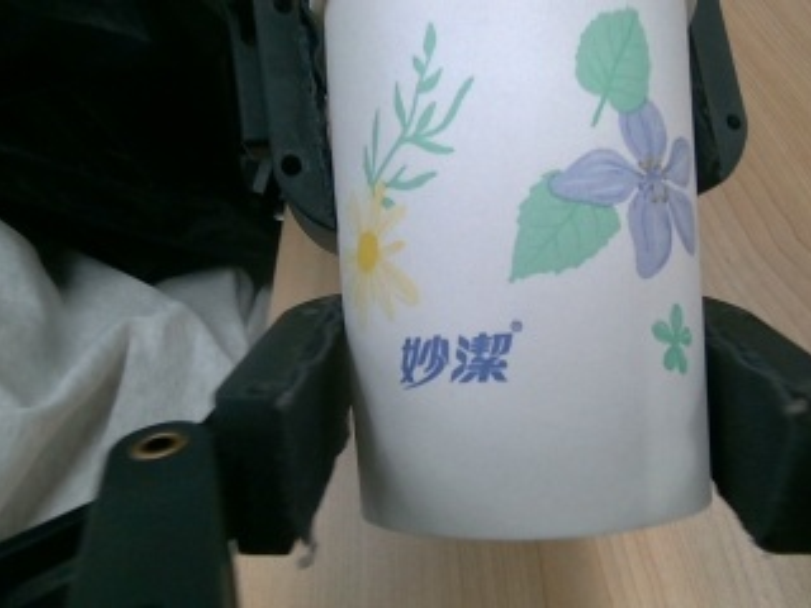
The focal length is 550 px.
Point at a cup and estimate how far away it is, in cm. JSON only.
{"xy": [508, 105], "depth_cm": 6.8}
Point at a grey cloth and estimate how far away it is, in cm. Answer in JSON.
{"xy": [79, 355], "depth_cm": 24.2}
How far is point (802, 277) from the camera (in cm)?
22.7
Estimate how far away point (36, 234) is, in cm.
28.4
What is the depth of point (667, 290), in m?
0.073
